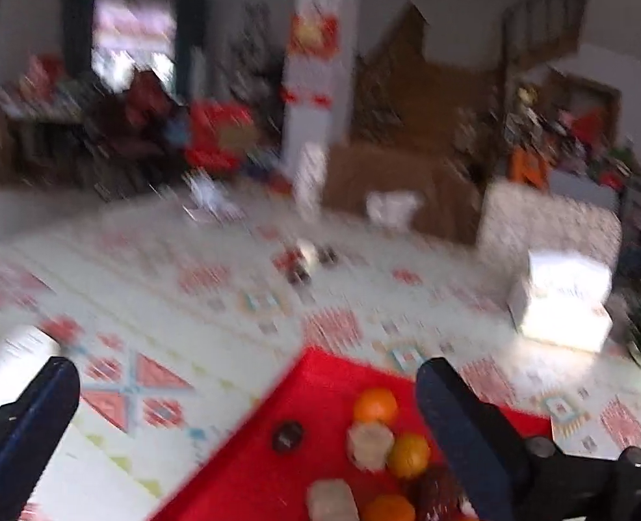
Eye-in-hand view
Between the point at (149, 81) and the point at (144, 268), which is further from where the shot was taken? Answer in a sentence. The point at (149, 81) is more distant.
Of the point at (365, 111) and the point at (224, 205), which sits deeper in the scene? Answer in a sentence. It would be the point at (365, 111).
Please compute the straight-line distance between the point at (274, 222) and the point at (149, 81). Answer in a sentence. The distance is about 121.7 in.
